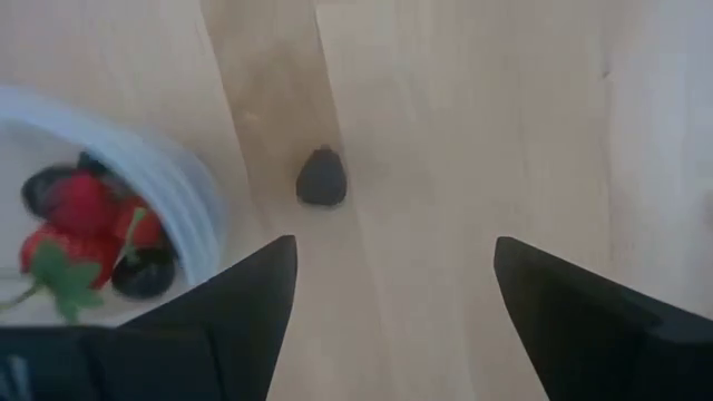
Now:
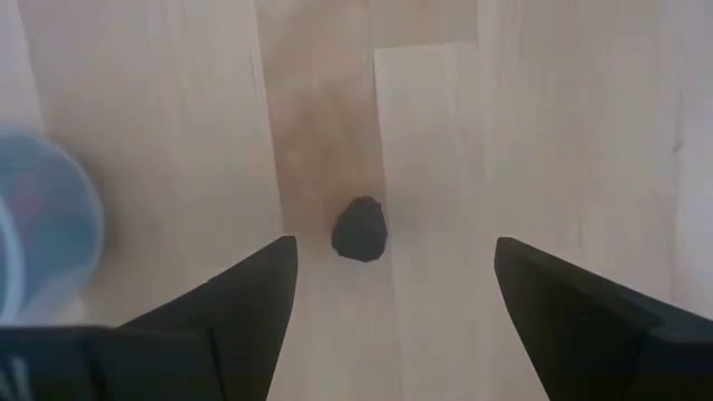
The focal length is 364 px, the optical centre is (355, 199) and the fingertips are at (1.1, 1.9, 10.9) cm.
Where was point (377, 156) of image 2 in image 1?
[330, 108]
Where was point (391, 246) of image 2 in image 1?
[352, 191]
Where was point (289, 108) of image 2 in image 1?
[240, 71]
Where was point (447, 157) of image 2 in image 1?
[395, 104]
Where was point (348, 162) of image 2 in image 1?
[303, 116]
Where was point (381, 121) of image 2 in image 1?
[330, 76]
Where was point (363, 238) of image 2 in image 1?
[325, 187]
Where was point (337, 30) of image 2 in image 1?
out of view
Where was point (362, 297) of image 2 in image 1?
[332, 241]
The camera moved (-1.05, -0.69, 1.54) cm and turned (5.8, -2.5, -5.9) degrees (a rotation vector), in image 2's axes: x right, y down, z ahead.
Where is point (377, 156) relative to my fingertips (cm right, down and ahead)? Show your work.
Same point in image 1: (330, 108)
Lens distortion: small
With the camera's turn undone = (330, 108) rotated by (-5.8, 2.5, 5.9) degrees = (354, 145)
Parallax in x = 354 - 377 = -23 px
Pixels from centre = 354 - 355 = -1 px
Depth = (focal length * move right - pixels from centre * move ahead) / parallax = (364 * (-1.05) - (-1) * 1.54) / (-23) = (-382.2 - (-1.54)) / (-23) = -380.66 / (-23) = 16.6 cm
Right of the camera = (x - centre x) * depth / focal length = (377 - 355) * 16.6 / 364 = 1.0 cm
Down from the camera = (y - centre y) * depth / focal length = (156 - 199) * 16.6 / 364 = -2.0 cm
Offset = (right, down, depth) - fingertips = (1.0, -2.0, 16.6) - (1.1, 1.9, 10.9) = (-0.1, -3.9, 5.7) cm
Between the fingers? no
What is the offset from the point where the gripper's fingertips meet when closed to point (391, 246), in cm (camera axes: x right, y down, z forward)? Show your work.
Same point in image 1: (352, 191)
Lens distortion: small
With the camera's turn undone = (352, 191) rotated by (-5.8, 2.5, 5.9) degrees = (367, 228)
Parallax in x = 367 - 391 = -24 px
Pixels from centre = 367 - 355 = 12 px
Depth = (focal length * move right - pixels from centre * move ahead) / parallax = (364 * (-1.05) - 12 * 1.54) / (-24) = (-382.2 - 18.48) / (-24) = -400.68 / (-24) = 16.7 cm
Right of the camera = (x - centre x) * depth / focal length = (391 - 355) * 16.7 / 364 = 1.7 cm
Down from the camera = (y - centre y) * depth / focal length = (246 - 199) * 16.7 / 364 = 2.2 cm
Offset = (right, down, depth) - fingertips = (1.7, 2.2, 16.7) - (1.1, 1.9, 10.9) = (0.6, 0.3, 5.8) cm
Between the fingers? no
